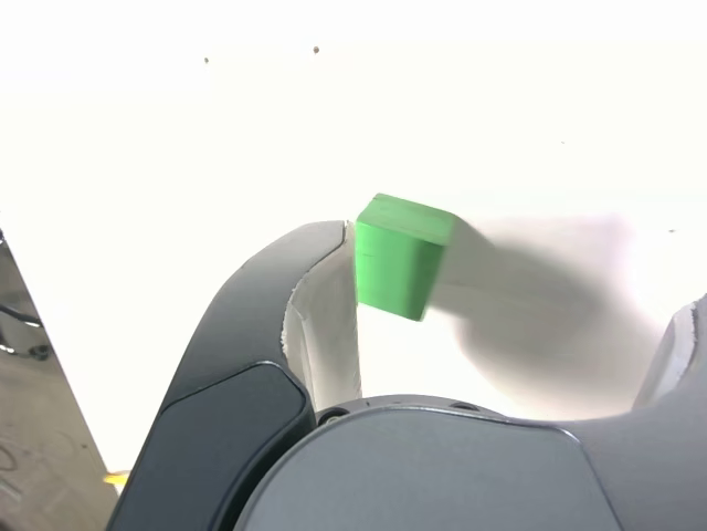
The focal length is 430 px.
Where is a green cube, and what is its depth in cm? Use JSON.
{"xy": [403, 235], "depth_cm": 17.7}
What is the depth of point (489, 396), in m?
0.242
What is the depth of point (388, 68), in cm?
18.2
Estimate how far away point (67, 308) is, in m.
0.321
